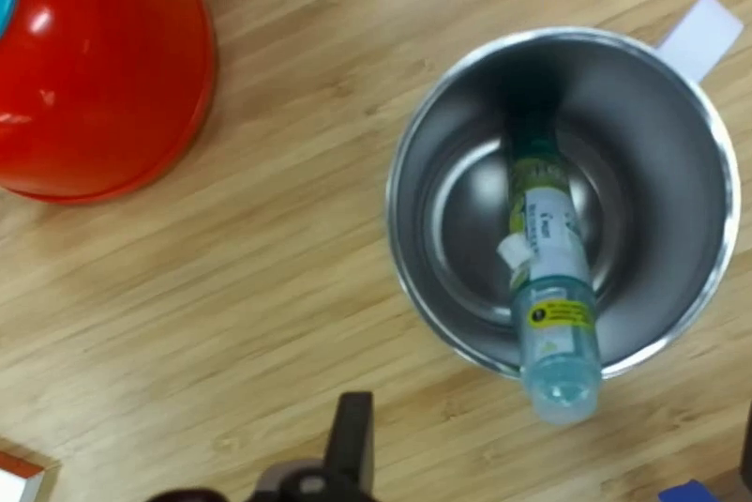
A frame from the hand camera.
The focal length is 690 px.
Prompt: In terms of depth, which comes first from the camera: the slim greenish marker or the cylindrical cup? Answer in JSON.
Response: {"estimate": "slim greenish marker"}

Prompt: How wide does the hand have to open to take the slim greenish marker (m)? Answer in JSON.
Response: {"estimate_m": 0.020}

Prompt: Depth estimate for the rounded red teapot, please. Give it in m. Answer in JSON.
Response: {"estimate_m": 0.209}

